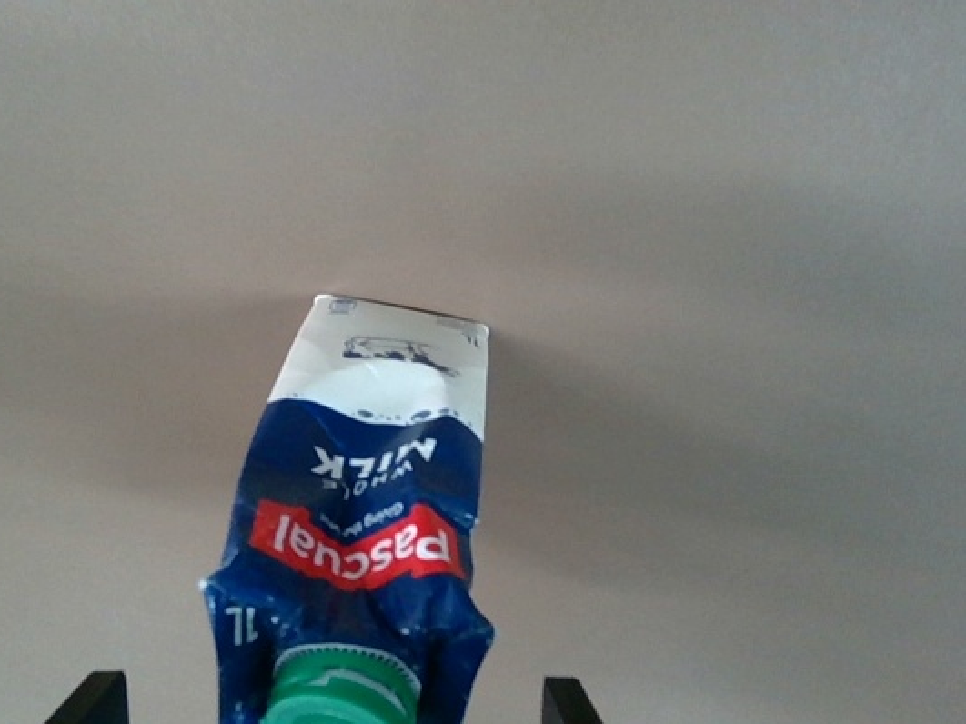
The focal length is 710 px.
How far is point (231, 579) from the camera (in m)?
0.14
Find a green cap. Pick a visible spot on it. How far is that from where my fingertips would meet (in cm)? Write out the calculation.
Where the fingertips would meet: at (342, 693), depth: about 16.4 cm
Green cap: at (341, 715), depth: about 14.0 cm
Forward = object depth - fingertip depth = 14.0 - 16.4 = -2.4 cm
Right of the fingertips: about 0.1 cm
Down from the fingertips: about -0.4 cm
Straight-line distance = sqrt(forward^2 + right^2 + down^2) = sqrt((-2.4)^2 + 0.1^2 + (-0.4)^2) = 2.4 cm
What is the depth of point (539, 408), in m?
0.31
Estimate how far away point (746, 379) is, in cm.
29.7
